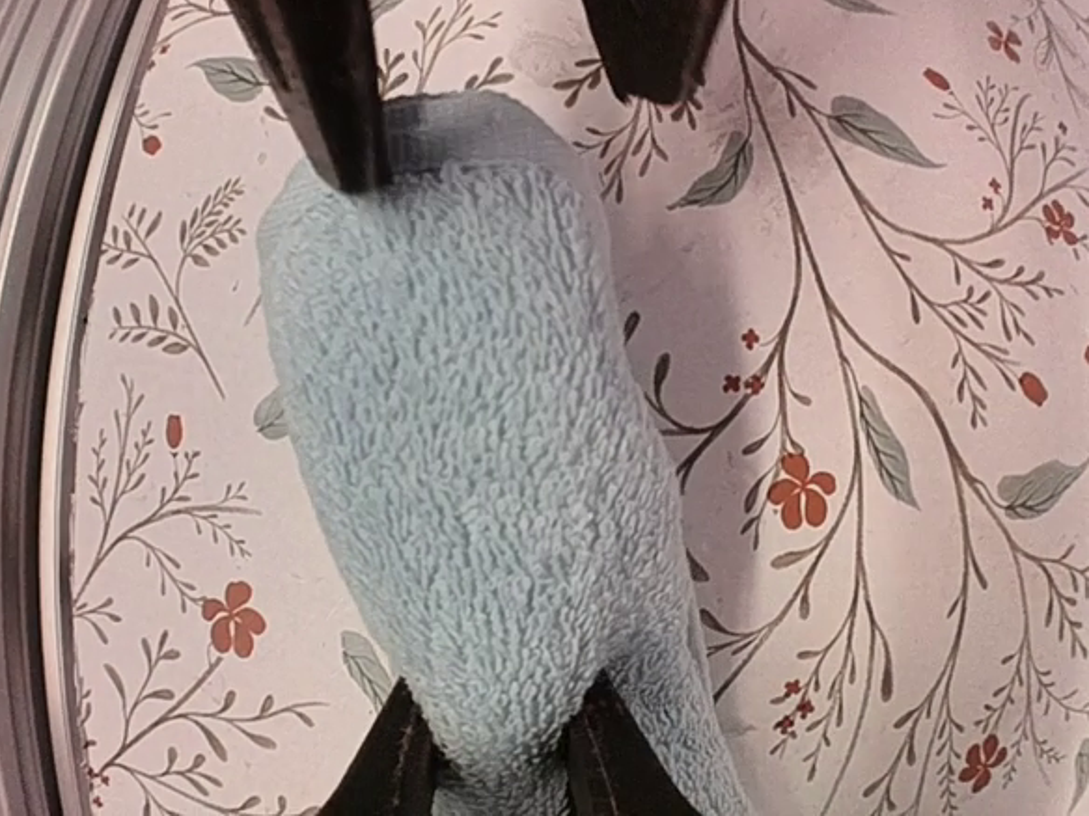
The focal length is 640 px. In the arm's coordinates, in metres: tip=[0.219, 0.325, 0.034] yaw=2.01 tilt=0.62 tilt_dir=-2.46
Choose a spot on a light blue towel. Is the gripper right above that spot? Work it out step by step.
Light blue towel: pixel (485, 462)
Going straight down, the gripper lands at: (528, 639)
Error right in the picture ≈ 0.003 m
Error up in the picture ≈ 0.037 m
Picture right, in the arm's axes = (cos(yaw), sin(yaw)) = (cos(2.01), sin(2.01)) = (-0.425, 0.905)
Picture up, in the arm's axes = (-sin(yaw), cos(yaw)) = (-0.905, -0.425)
Move = error right × picture right + error up × picture up = 0.003 × (-0.425, 0.905) + 0.037 × (-0.905, -0.425) = (-0.035, -0.013) m
Target = tip + move = (0.219, 0.325) + (-0.035, -0.013) = (0.184, 0.312) m
Length of the move = √((-0.035)² + (-0.013)²) = 0.037 m
Lined up (within 0.02 m)? 0.037 ≥ 0.02, so no
